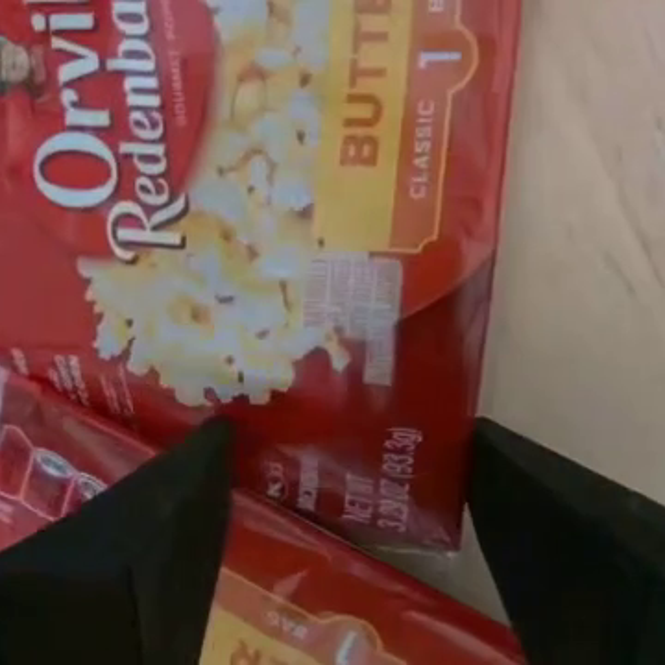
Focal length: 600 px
1. What advance is still needed to bring the fingertips level with the red popcorn bag at <235, 150>?
8 mm
2. Sideways adjustment for the red popcorn bag at <235, 150>?
Left: 21 mm
3. vertical offset, wrist-cam image, gripper line to the red popcorn bag at <235, 150>
Up: 50 mm
